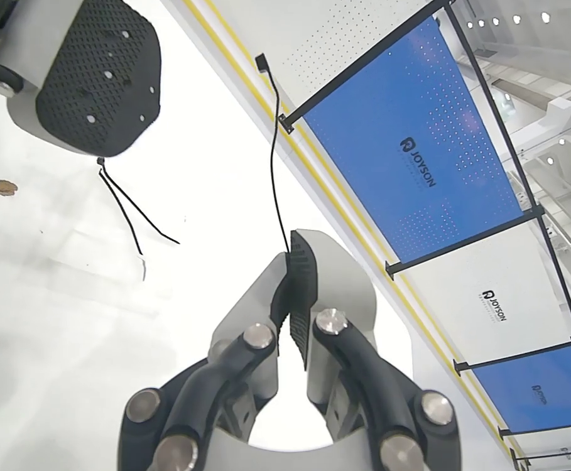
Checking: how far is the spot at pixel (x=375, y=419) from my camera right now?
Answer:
0.064 m
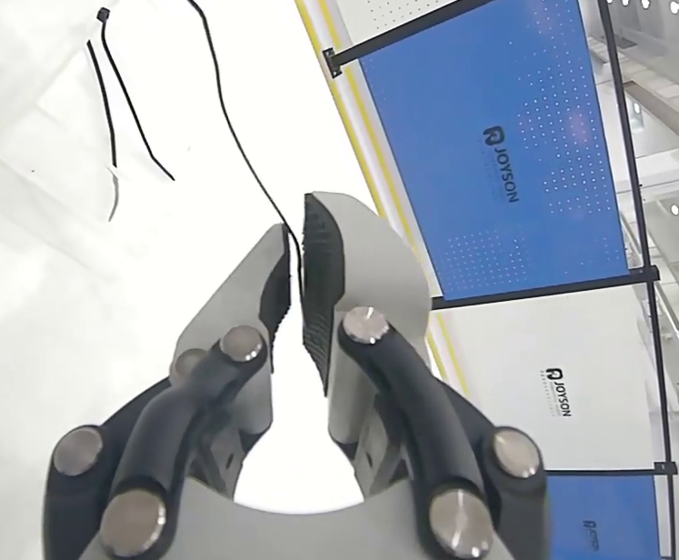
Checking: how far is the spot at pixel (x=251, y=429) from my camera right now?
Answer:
0.092 m
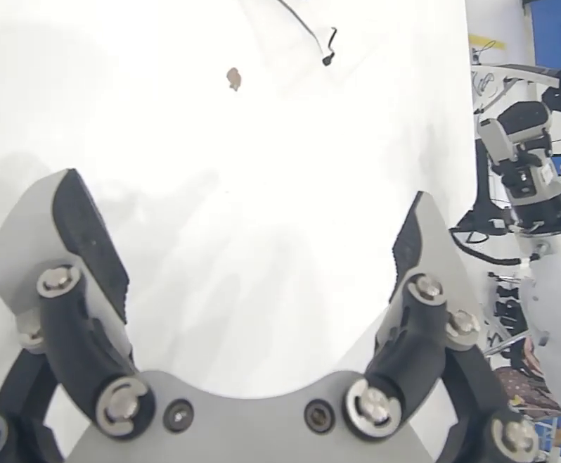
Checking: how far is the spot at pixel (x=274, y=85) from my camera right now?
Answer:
0.220 m
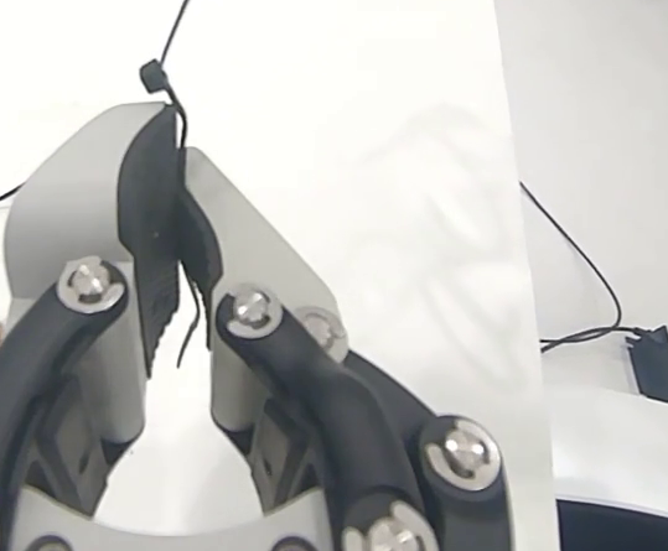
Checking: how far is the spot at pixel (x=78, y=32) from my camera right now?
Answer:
0.303 m
